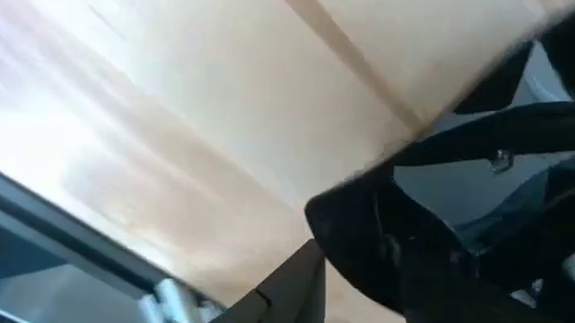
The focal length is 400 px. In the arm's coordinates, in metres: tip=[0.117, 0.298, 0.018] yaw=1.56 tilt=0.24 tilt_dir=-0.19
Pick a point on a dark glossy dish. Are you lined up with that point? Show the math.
Dark glossy dish: pixel (362, 242)
Going straight down, the gripper lands at: (363, 218)
Gap right in the picture ≈ 0.000 m
Gap up in the picture ≈ -0.008 m
Picture right, in the arm's axes = (cos(yaw), sin(yaw)) = (cos(1.56), sin(1.56)) = (0.011, 1.000)
Picture up, in the arm's axes = (-sin(yaw), cos(yaw)) = (-1.000, 0.011)
Move = gap right × picture right + gap up × picture up = 0.000 × (0.011, 1.000) + (-0.008) × (-1.000, 0.011) = (0.008, 0.000) m
New position = tip + move = (0.117, 0.298) + (0.008, 0.000) = (0.125, 0.298) m
Distance to move = √(0.008² + 0.000²) = 0.008 m
Lined up (within 0.02 m)? 0.008 < 0.02, so yes
